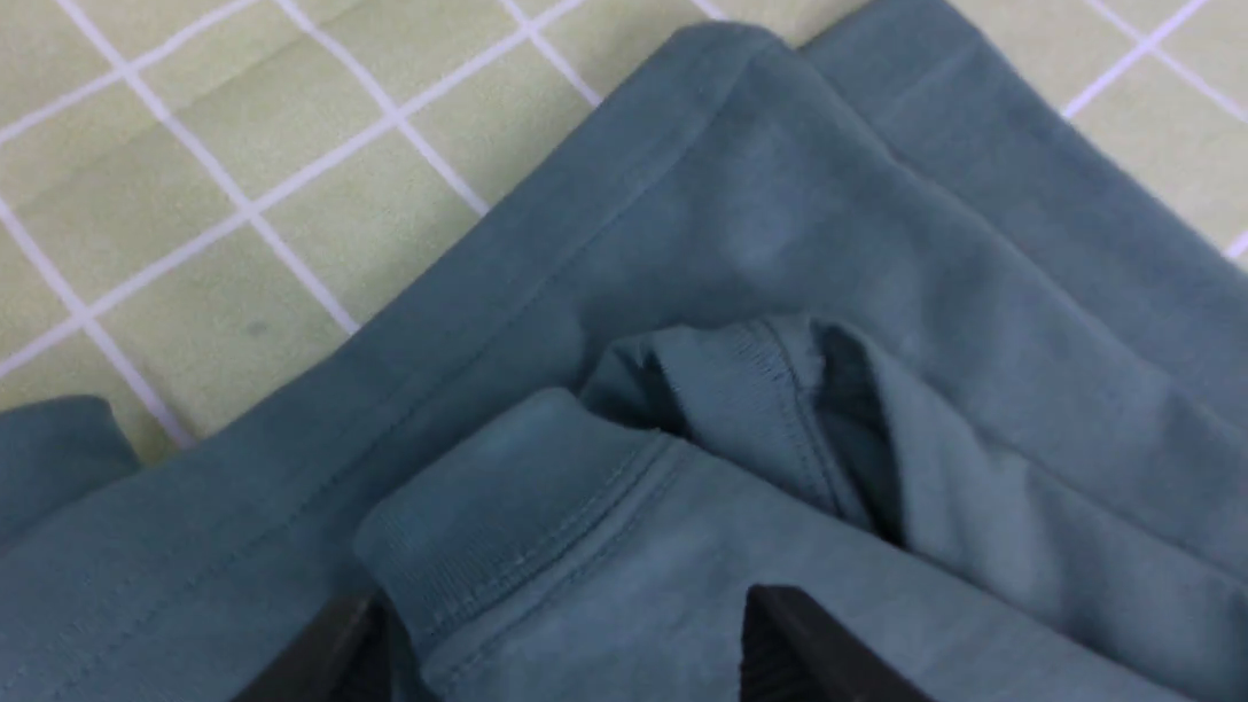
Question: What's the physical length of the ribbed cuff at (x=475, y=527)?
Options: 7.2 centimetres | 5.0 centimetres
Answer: 5.0 centimetres

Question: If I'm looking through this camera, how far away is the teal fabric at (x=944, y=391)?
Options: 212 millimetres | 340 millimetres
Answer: 212 millimetres

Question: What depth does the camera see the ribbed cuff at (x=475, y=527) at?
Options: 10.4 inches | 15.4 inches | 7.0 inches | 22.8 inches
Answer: 7.0 inches

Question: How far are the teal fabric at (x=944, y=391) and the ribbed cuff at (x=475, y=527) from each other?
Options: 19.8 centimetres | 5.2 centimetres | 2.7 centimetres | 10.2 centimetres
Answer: 10.2 centimetres

